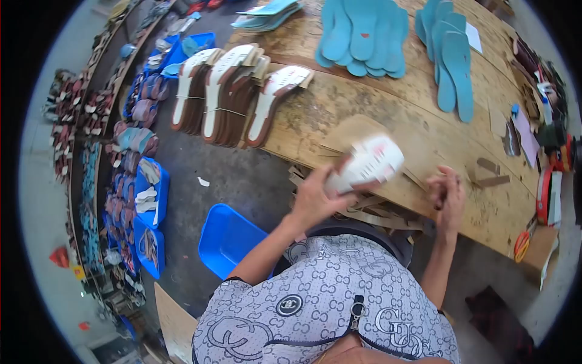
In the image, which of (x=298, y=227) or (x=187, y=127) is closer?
(x=298, y=227)

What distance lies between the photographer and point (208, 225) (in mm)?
1158

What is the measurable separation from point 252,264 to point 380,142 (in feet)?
1.10

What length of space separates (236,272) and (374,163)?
34.3 cm

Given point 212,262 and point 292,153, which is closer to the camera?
point 292,153

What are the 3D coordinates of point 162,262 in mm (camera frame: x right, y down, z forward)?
(-1564, 893, 1479)

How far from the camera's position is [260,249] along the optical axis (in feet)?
1.14

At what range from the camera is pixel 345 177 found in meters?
0.32

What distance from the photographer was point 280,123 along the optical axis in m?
0.43

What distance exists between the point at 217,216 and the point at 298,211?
3.465 ft

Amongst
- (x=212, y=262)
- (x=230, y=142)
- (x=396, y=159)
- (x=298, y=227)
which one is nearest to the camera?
(x=396, y=159)

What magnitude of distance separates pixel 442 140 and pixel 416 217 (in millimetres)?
228

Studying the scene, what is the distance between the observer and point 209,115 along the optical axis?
35.2 cm

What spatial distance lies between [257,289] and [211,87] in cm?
39.7

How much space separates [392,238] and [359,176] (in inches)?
9.54

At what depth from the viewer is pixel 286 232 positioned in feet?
1.13

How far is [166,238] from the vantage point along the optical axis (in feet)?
4.96

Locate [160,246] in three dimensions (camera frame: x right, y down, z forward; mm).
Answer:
(-1510, 677, 1441)

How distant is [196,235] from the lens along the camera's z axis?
143.1 centimetres

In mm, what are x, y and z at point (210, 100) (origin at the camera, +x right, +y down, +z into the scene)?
(-201, -177, 338)

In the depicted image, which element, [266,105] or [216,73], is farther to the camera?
[266,105]

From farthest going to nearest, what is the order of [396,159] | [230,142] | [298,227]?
[230,142] > [298,227] > [396,159]

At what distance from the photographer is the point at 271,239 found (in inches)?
13.83
